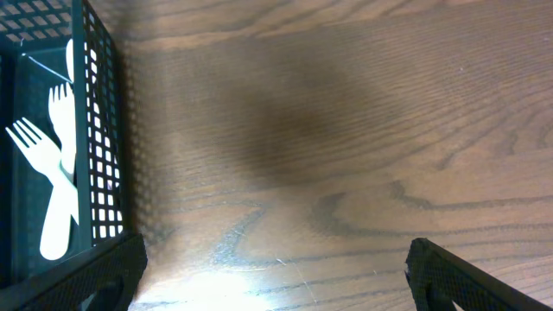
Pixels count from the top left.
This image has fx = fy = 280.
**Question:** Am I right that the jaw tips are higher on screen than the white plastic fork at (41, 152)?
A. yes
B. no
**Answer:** B. no

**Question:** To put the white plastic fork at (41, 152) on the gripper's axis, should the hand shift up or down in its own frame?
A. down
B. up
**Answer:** A. down

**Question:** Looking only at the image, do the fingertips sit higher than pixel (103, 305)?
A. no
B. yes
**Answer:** B. yes

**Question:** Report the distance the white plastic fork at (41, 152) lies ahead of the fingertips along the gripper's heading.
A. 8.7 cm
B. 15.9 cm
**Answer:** B. 15.9 cm

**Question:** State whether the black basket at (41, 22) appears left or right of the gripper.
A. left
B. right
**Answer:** A. left

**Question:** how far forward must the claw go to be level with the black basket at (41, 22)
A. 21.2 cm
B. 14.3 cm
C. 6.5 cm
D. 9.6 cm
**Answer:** A. 21.2 cm

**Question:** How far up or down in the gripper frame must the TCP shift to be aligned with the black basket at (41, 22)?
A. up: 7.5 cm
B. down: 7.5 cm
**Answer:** A. up: 7.5 cm

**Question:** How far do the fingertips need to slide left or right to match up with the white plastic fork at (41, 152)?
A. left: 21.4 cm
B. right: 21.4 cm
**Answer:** A. left: 21.4 cm

